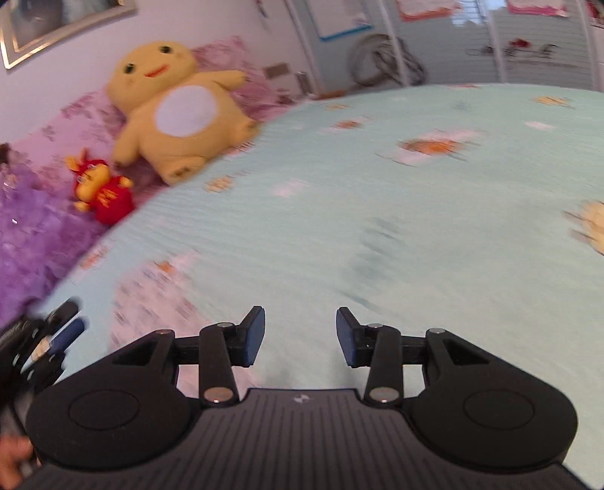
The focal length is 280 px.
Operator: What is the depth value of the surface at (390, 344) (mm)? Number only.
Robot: 83
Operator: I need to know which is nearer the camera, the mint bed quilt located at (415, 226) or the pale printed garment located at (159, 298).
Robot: mint bed quilt
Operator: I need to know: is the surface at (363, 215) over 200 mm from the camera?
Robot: yep
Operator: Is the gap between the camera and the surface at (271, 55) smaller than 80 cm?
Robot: nope
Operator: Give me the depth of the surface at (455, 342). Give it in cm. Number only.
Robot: 7.9
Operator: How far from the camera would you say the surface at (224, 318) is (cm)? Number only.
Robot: 26.6
